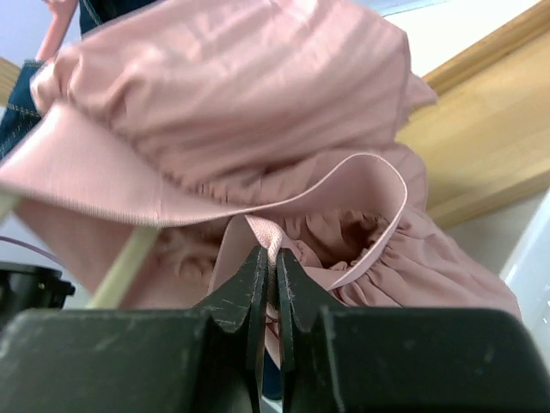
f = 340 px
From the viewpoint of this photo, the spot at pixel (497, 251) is 44 centimetres away.
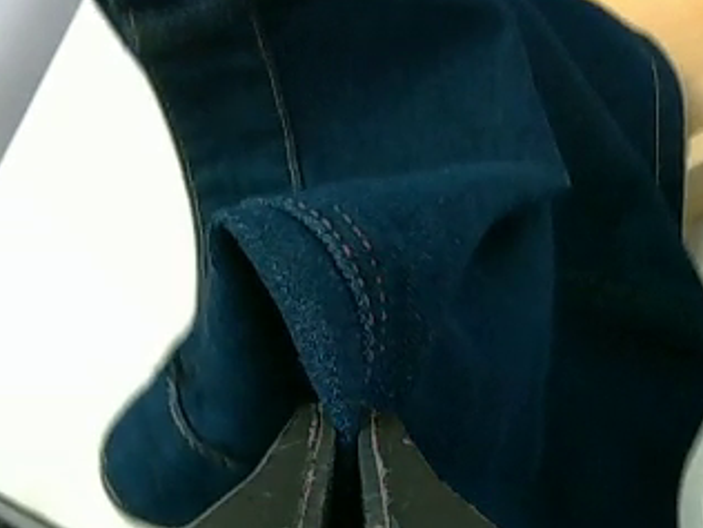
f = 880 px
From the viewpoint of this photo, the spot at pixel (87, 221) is 74 centimetres away.
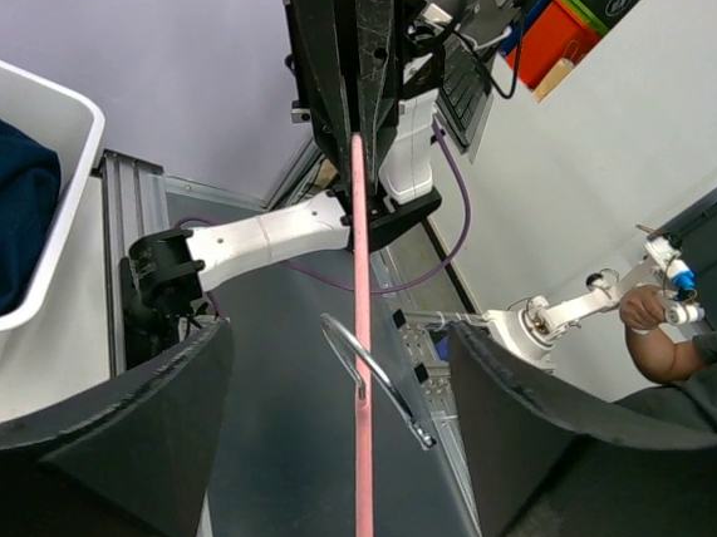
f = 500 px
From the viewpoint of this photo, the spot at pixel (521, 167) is 249 centimetres away.
